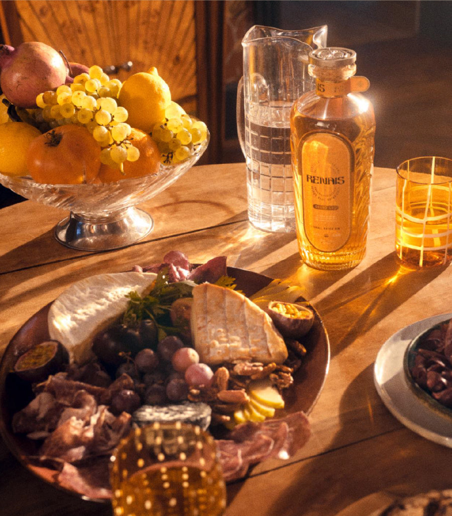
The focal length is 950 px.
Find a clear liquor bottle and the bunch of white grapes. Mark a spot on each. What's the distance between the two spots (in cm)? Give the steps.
Clear liquor bottle: pixel (332, 161), depth ≈ 95.5 cm
Bunch of white grapes: pixel (93, 113), depth ≈ 101.4 cm
Difference in the image plane ≈ 25.5 cm
Depth difference = 101.4 − 95.5 = 5.9 cm
Distance = √(difference in the image plane² + depth difference²) = √(25.5² + 5.9²) = 26.2 cm
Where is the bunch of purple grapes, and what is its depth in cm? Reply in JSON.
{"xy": [150, 365], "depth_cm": 83.7}
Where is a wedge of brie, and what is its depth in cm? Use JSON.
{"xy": [92, 309], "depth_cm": 90.1}
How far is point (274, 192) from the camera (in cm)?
111.2
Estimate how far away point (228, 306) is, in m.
0.874
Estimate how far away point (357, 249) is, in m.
1.024
